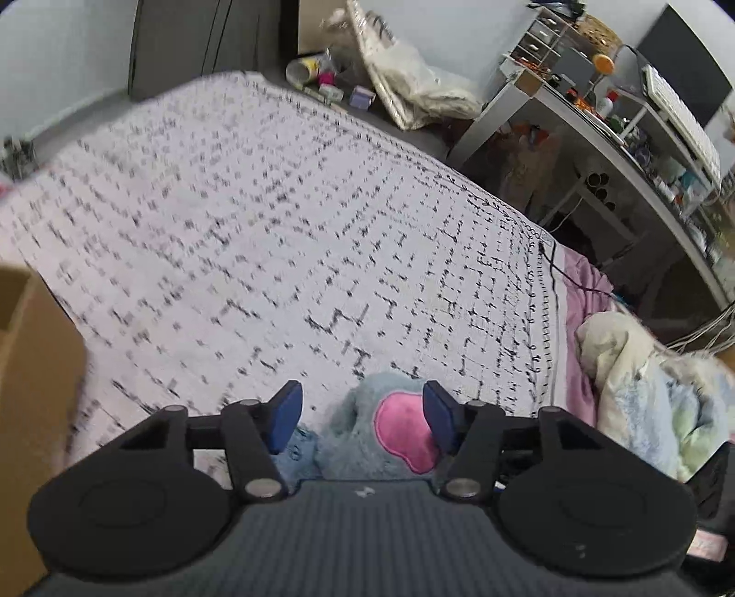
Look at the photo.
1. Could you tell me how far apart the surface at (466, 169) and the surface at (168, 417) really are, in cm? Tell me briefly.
It comes to 84.0 centimetres.
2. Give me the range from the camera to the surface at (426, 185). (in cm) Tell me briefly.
It's roughly 46.7 centimetres from the lens.
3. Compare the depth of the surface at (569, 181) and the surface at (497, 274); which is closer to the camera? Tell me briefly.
The surface at (497, 274) is closer to the camera.
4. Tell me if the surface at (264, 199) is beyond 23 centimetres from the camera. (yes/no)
Yes
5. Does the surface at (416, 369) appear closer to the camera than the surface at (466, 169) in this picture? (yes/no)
Yes
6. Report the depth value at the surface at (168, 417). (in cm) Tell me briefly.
Looks like 8.3 centimetres.
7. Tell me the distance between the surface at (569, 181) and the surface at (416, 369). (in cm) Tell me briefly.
roughly 80.2 centimetres
